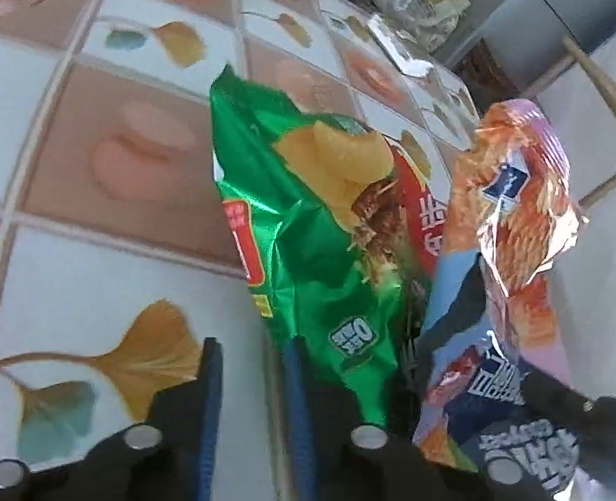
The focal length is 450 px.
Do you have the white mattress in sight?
No.
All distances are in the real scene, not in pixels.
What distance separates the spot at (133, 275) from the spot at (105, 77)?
Around 4.2 in.
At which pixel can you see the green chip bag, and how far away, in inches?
(312, 224), 5.2 in
